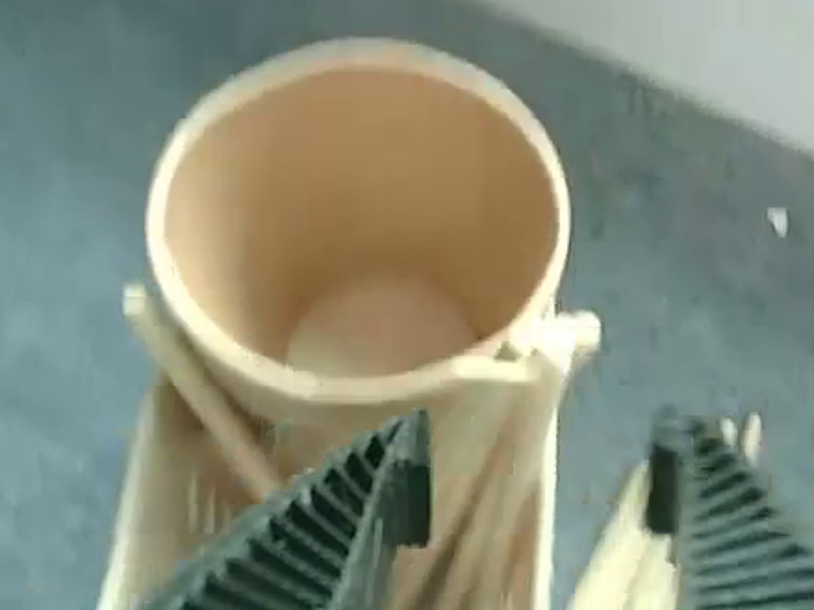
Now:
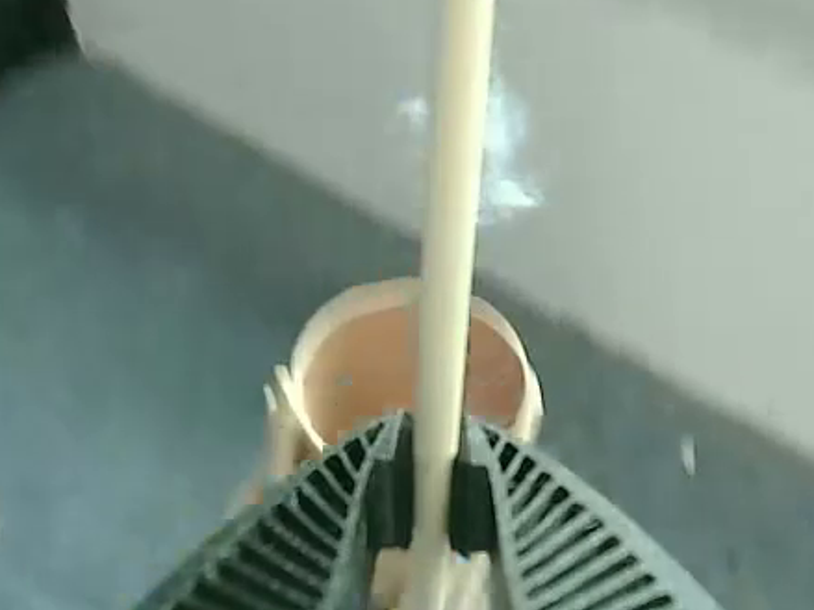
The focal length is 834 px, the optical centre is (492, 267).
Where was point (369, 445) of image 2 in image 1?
on the gripper
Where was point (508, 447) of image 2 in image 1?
on the gripper
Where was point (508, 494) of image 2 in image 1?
on the gripper
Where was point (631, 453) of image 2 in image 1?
[698, 217]
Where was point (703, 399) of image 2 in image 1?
[789, 143]
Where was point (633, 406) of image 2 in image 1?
[699, 158]
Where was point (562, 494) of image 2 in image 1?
on the gripper
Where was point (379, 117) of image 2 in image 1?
out of view
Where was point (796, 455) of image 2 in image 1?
out of view
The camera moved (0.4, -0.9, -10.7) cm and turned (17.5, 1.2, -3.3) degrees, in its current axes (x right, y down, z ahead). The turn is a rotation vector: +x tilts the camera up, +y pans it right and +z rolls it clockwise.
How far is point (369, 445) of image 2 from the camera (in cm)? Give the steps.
In image 1: it moves with the camera, so can't triangulate
Depth by eye ≈ 11.7 cm
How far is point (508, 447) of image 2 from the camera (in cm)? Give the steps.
In image 1: it moves with the camera, so can't triangulate
Depth by eye ≈ 11.9 cm
